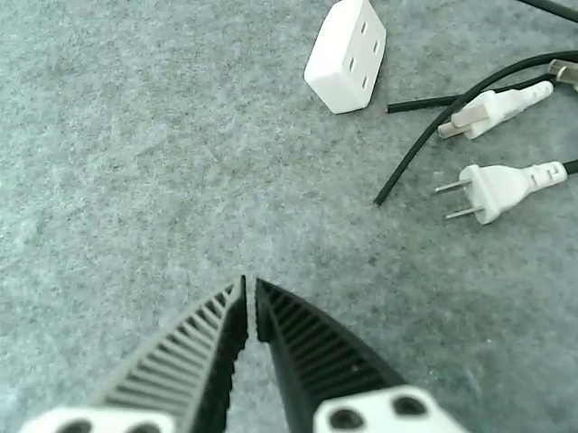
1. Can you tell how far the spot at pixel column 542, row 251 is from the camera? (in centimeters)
I'd say 15.2 cm.
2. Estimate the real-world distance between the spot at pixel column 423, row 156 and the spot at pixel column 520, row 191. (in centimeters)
It comes to 3.6 cm.
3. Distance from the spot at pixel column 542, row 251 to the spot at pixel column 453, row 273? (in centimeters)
Straight line: 3.3 cm.
